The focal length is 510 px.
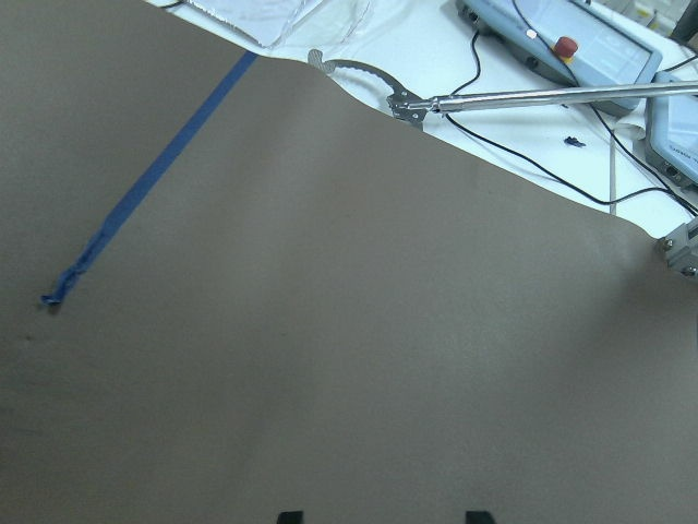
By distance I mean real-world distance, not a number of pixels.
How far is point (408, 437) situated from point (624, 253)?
249mm

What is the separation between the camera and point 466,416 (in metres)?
0.289

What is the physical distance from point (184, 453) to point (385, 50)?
0.560 metres

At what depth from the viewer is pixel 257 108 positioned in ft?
1.220

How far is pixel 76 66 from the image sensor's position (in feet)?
1.130

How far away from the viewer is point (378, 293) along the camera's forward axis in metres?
0.317

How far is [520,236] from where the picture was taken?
0.380 meters

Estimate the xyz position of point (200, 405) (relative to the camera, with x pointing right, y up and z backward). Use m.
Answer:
(-0.074, -0.069, -0.251)

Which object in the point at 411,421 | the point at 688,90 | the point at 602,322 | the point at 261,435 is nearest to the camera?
the point at 261,435

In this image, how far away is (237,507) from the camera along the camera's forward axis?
23.2 cm

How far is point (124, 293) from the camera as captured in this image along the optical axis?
0.270m

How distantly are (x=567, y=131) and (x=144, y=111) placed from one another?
54.4cm

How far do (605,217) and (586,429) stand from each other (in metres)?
0.190

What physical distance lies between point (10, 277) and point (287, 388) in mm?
152

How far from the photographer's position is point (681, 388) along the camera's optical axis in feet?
1.139

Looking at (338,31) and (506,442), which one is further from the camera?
(338,31)

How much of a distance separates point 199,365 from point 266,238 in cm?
9.0

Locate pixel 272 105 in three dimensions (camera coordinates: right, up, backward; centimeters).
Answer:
(-5.8, 11.9, -37.8)

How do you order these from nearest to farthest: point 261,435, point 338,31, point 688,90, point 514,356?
point 261,435
point 514,356
point 338,31
point 688,90

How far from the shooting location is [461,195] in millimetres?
386

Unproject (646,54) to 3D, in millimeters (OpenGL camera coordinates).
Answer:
(465, 330, -791)

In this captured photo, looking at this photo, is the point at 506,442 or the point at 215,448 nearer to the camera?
the point at 215,448
